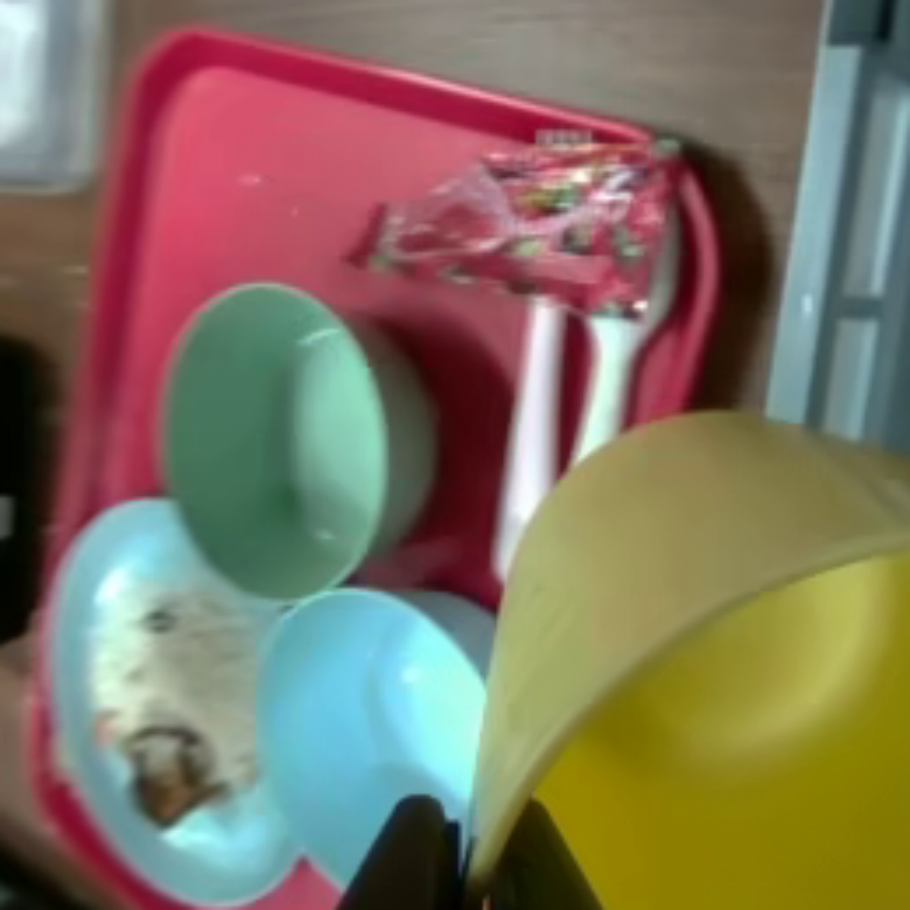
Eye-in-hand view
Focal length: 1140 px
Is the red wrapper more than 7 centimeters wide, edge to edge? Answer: no
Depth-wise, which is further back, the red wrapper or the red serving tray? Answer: red serving tray
